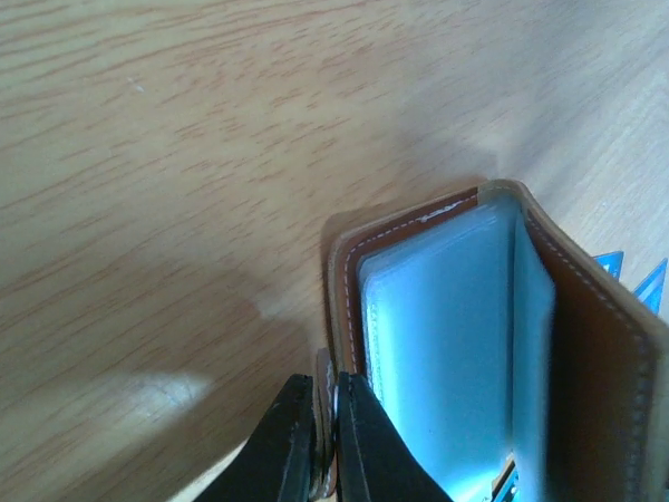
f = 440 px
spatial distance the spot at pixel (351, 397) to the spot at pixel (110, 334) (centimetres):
4
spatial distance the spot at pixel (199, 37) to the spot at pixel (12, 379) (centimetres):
6
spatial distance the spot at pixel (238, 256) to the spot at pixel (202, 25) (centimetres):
4
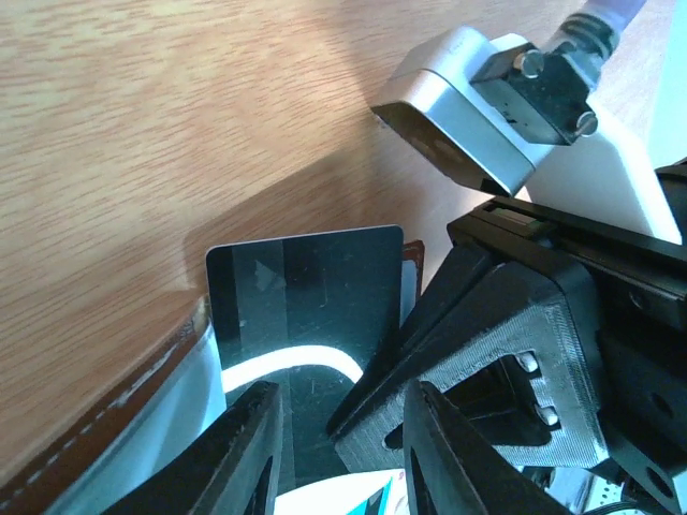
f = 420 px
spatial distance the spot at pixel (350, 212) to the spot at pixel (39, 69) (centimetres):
9
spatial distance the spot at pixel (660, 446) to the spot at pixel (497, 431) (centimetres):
4
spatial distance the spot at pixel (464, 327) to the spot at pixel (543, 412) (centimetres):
4
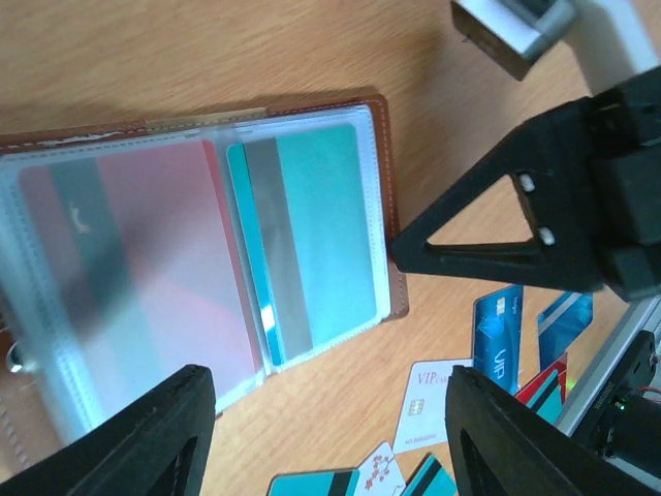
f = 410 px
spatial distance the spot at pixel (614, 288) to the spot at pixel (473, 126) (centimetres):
11
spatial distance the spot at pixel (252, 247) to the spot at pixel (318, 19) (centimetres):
9
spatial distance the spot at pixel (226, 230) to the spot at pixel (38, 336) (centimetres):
6
